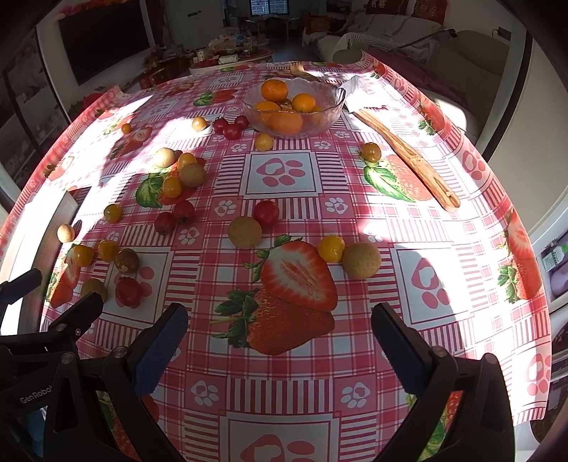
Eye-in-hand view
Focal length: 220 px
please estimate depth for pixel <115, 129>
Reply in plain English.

Roughly 33.3 centimetres from the viewpoint.

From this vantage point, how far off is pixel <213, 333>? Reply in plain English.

Looks like 13.3 centimetres.

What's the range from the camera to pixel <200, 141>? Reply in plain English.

About 25.1 centimetres.

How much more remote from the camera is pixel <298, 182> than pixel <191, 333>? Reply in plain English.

Around 6.7 centimetres, I think.

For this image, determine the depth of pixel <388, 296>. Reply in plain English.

Somewhere near 14.1 centimetres.

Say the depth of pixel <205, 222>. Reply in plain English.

Roughly 18.0 centimetres from the viewpoint.

